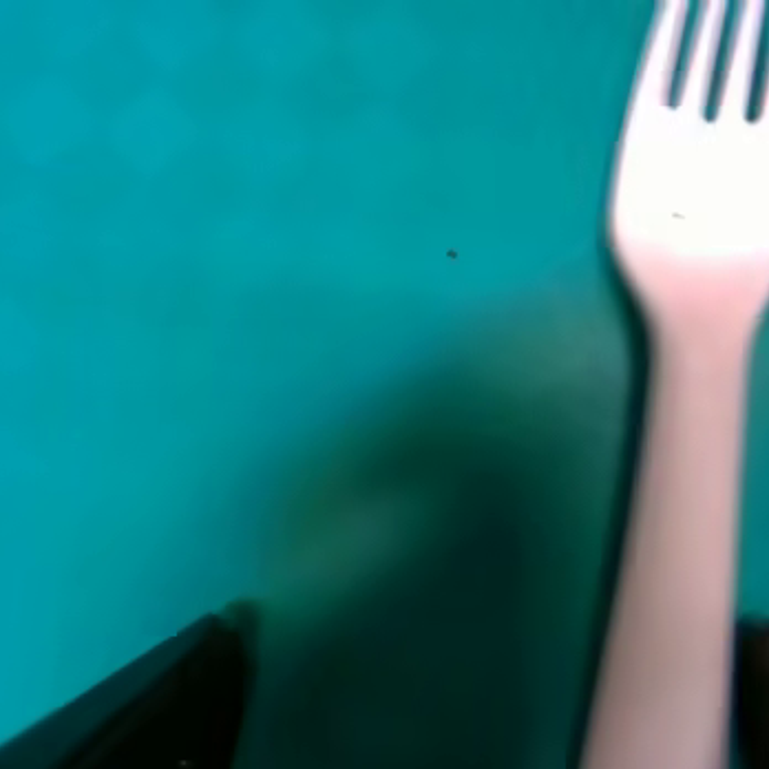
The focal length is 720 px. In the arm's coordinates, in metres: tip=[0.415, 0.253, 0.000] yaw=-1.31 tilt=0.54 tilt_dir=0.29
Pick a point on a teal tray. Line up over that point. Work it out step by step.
Teal tray: pixel (217, 343)
Where the gripper would land: (488, 642)
Offset right in the picture ≈ -0.042 m
Offset up in the picture ≈ 0.043 m
Picture right, in the arm's axes = (cos(yaw), sin(yaw)) = (cos(-1.31), sin(-1.31)) = (0.258, -0.966)
Picture up, in the arm's axes = (-sin(yaw), cos(yaw)) = (0.966, 0.258)
Move = offset right * picture right + offset up * picture up = -0.042 * (0.258, -0.966) + 0.043 * (0.966, 0.258) = (0.031, 0.052) m
Target = tip + move = (0.415, 0.253) + (0.031, 0.052) = (0.446, 0.305) m
Length of the move = sqrt(0.031^2 + 0.052^2) = 0.061 m
Already lined up (within 0.02 m)? 0.061 >= 0.02, so no
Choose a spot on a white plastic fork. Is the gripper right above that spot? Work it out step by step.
White plastic fork: pixel (703, 169)
Where the gripper would land: (488, 642)
Offset right in the picture ≈ 0.030 m
Offset up in the picture ≈ 0.067 m
Picture right, in the arm's axes = (cos(yaw), sin(yaw)) = (cos(-1.31), sin(-1.31)) = (0.258, -0.966)
Picture up, in the arm's axes = (-sin(yaw), cos(yaw)) = (0.966, 0.258)
Move = offset right * picture right + offset up * picture up = 0.030 * (0.258, -0.966) + 0.067 * (0.966, 0.258) = (0.072, -0.012) m
Target = tip + move = (0.415, 0.253) + (0.072, -0.012) = (0.487, 0.241) m
Length of the move = sqrt(0.072^2 + (-0.012)^2) = 0.073 m
Lined up (within 0.02 m)? 0.073 >= 0.02, so no
